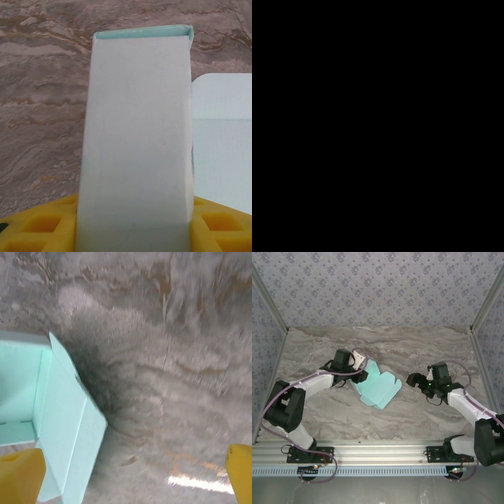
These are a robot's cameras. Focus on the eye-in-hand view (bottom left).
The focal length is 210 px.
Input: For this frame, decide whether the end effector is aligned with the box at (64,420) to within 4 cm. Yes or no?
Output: no
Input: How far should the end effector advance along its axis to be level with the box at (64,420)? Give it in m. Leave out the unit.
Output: 0.115
